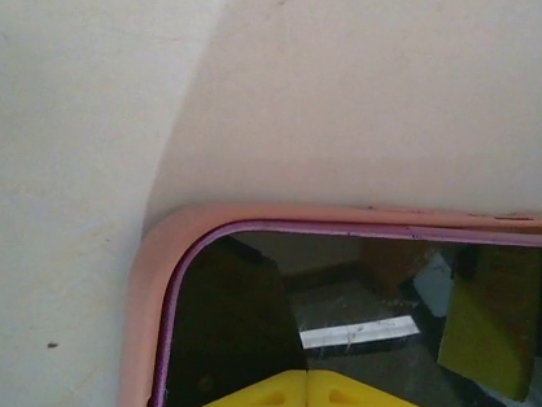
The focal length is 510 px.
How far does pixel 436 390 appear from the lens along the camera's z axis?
0.112 metres

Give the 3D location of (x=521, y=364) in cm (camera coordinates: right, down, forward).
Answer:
(6.2, 4.0, 12.2)

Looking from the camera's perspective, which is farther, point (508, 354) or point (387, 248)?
point (508, 354)

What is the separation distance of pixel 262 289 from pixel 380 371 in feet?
0.115

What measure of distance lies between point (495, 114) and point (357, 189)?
0.050 metres

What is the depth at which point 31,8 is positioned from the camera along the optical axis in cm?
7.3

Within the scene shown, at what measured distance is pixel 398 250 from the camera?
0.326ft

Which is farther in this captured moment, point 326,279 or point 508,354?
point 508,354

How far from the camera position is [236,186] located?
9.5cm

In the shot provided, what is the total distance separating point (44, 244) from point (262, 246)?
3.4 cm

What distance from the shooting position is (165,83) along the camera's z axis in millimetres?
85

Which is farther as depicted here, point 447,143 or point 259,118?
point 447,143

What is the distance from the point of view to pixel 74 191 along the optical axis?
0.265 feet

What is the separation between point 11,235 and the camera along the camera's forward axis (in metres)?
0.077

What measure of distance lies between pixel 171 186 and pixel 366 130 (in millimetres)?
45

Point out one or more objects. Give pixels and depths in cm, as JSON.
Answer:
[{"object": "pink phone case", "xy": [143, 327], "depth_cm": 8.1}]

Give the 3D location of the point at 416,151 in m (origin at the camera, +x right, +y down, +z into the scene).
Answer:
(0.034, -0.012, 0.118)

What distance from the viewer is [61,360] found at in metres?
0.084
